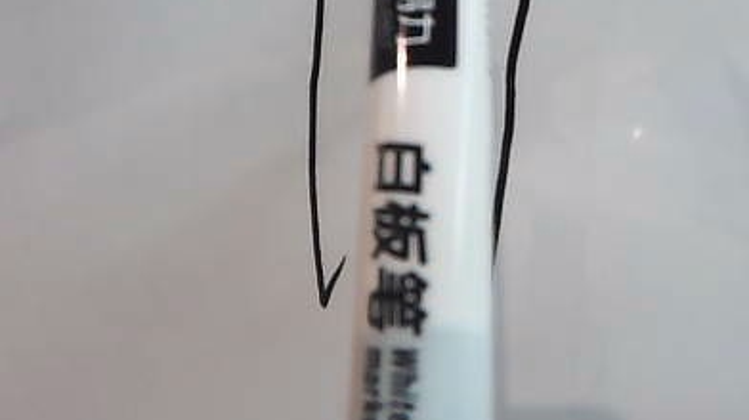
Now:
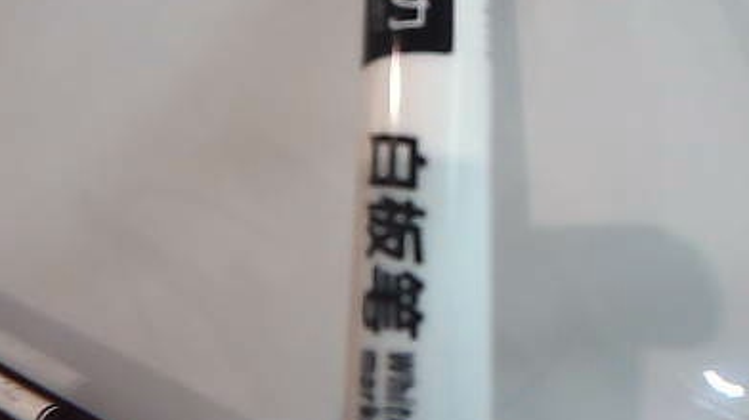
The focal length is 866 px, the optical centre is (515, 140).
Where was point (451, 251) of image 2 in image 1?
moved
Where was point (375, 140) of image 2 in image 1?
moved
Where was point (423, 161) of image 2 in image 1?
moved
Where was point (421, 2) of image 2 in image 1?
moved
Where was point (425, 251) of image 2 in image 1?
moved
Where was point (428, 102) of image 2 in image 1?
moved
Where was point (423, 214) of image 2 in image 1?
moved
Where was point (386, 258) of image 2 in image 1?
moved
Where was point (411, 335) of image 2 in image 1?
moved
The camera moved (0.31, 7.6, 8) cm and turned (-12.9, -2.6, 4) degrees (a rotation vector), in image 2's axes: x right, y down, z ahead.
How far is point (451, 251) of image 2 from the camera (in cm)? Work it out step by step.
Same point in image 1: it moved, so can't triangulate
Depth by eye ≈ 9.0 cm
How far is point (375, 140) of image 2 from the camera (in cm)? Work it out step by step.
Same point in image 1: it moved, so can't triangulate
Depth by eye ≈ 9.1 cm
